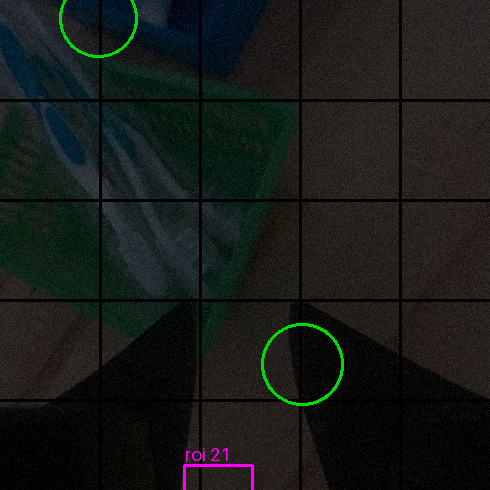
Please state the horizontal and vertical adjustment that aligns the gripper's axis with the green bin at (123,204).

4.9cm to the left; 0.5cm up

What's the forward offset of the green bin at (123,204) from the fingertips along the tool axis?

~10.3cm

